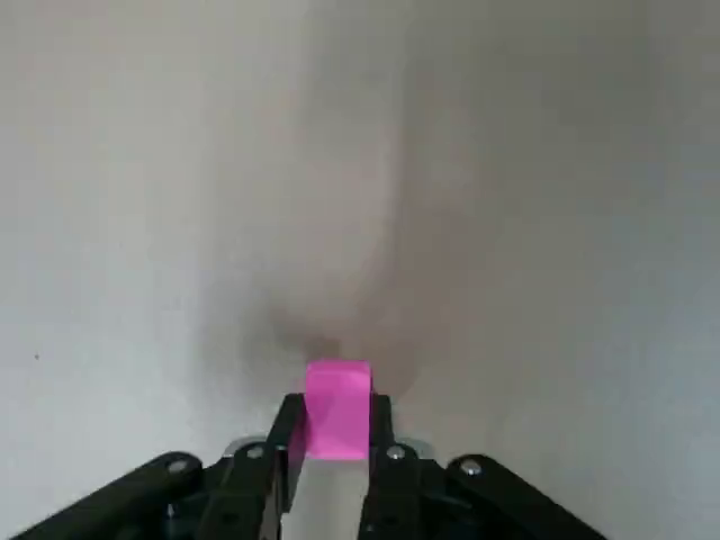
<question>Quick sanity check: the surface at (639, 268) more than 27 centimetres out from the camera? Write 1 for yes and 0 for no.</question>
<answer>0</answer>
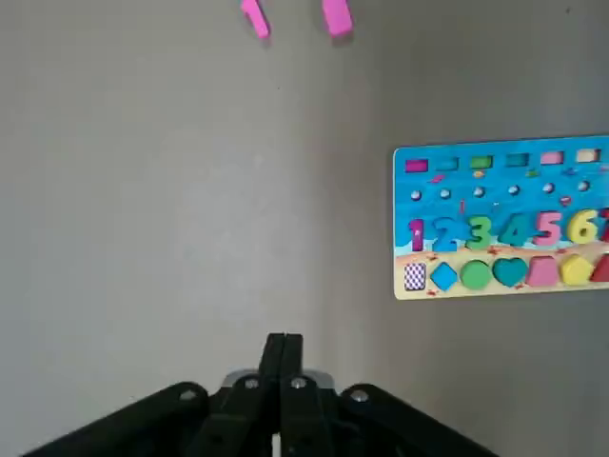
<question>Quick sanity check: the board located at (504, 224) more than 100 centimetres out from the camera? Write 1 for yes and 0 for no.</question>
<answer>0</answer>
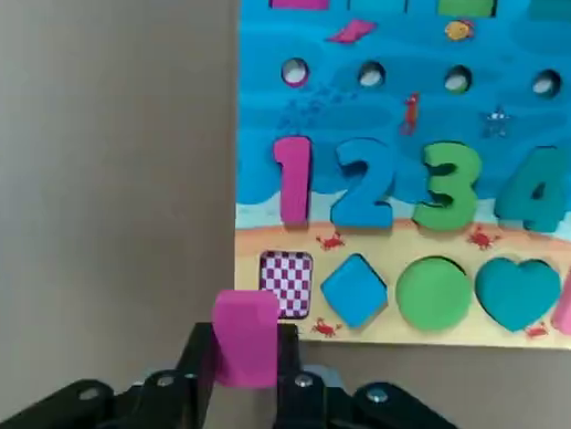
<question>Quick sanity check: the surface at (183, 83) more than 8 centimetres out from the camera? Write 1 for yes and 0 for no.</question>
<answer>1</answer>
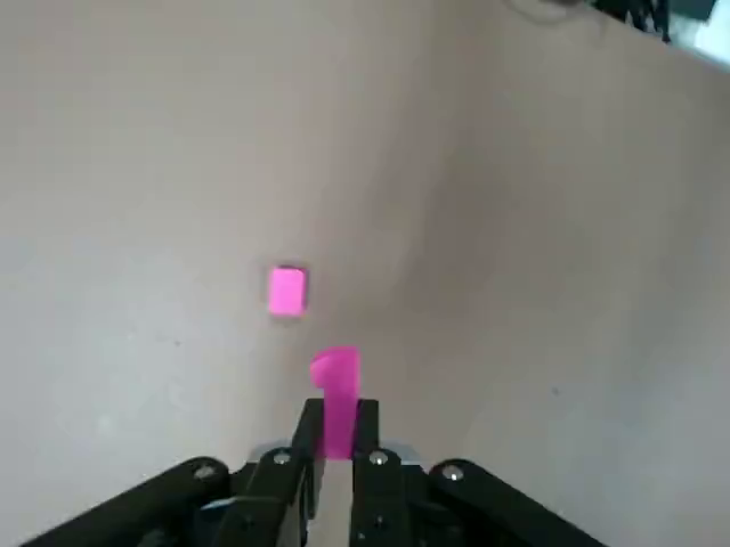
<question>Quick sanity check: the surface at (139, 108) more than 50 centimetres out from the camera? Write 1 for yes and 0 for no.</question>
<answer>0</answer>
